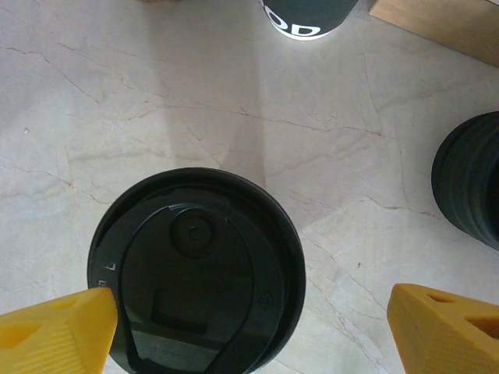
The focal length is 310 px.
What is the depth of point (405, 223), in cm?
22.0
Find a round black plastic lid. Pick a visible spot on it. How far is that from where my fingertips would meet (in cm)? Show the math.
Where the fingertips would meet: at (250, 303), depth ≈ 9.3 cm
Round black plastic lid: at (196, 252), depth ≈ 11.5 cm
Ahead = object depth − fingertip depth = 11.5 − 9.3 = 2.2 cm
Right of the fingertips ≈ -2.0 cm
Down from the fingertips ≈ -1.1 cm
Straight-line distance = √(ahead² + right² + down²) = √(2.2² + (-2.0)² + (-1.1)²) = 3.2 cm
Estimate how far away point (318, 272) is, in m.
0.227
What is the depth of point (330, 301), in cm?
22.8
